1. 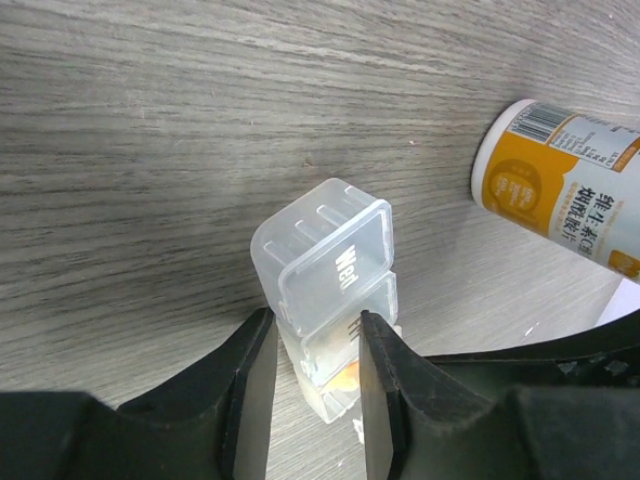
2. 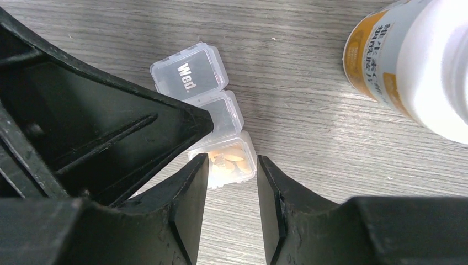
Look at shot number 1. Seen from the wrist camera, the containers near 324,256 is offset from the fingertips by 4 mm right.
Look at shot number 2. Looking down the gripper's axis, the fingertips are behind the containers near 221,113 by 18 mm.
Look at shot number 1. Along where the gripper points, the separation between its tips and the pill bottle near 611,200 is 32 mm.
